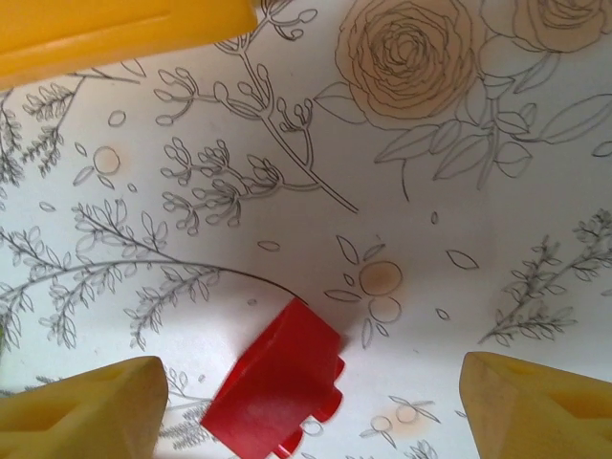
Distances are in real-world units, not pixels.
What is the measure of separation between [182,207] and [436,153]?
0.08 metres

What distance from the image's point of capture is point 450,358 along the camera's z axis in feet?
0.38

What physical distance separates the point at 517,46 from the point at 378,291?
3.03 inches

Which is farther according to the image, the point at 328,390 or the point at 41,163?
the point at 41,163

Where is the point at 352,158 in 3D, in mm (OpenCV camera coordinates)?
(13, -21, 108)

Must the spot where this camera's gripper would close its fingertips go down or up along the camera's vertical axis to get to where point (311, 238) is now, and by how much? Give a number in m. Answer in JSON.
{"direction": "up", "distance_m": 0.033}

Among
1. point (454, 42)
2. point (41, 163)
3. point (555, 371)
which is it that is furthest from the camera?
point (41, 163)

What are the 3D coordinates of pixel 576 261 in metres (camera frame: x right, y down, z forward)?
(0.076, 0.009, 0.105)

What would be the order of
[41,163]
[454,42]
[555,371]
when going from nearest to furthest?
[555,371]
[454,42]
[41,163]

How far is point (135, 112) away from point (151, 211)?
3.1cm

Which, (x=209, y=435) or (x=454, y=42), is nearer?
(x=454, y=42)

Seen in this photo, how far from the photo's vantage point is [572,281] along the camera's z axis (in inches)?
4.16

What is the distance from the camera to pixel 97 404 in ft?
0.22

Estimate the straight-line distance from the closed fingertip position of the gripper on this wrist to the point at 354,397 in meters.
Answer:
0.04

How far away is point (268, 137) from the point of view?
0.11 meters

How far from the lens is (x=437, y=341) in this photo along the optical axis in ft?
0.37

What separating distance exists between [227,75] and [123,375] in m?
0.08

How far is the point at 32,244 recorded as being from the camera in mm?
127

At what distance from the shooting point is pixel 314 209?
112 mm

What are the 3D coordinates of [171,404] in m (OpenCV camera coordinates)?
(-0.048, 0.062, 0.131)

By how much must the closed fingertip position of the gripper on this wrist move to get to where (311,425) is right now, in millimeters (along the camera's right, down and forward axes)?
(0, 30, 32)

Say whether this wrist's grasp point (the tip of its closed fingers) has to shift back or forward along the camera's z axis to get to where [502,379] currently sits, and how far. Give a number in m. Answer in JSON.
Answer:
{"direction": "back", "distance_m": 0.018}

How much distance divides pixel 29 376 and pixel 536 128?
0.19m

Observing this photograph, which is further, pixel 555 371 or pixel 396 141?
pixel 396 141

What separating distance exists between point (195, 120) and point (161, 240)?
0.130 ft

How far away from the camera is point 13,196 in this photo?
12.5 centimetres

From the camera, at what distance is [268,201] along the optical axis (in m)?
0.11
